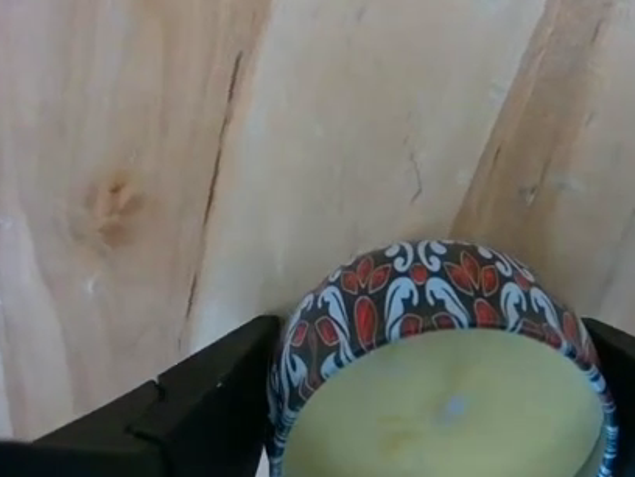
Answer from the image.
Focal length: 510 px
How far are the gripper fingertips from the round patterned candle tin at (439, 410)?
Around 2.0 cm.
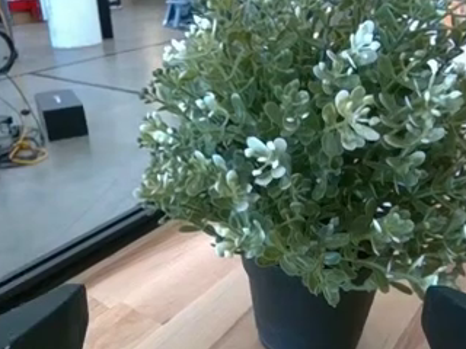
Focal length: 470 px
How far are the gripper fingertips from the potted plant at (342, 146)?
Around 8.2 cm.
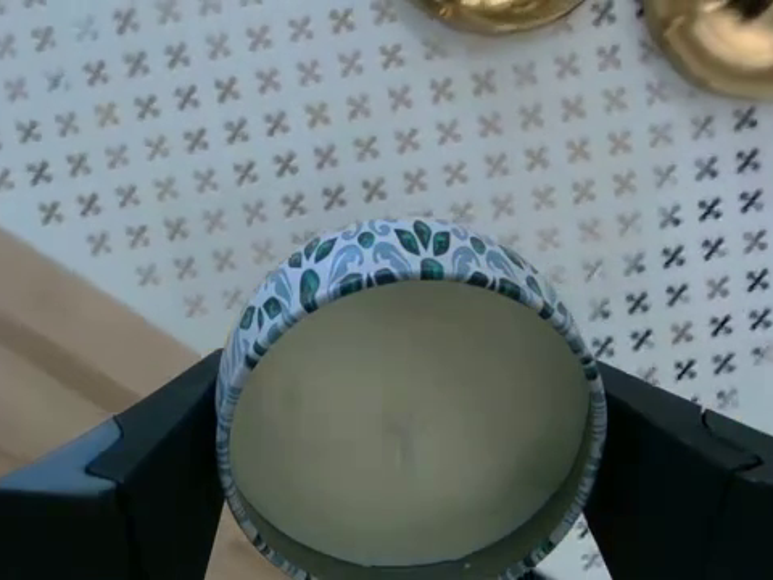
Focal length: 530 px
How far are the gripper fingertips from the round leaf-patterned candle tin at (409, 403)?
Around 2.5 cm.
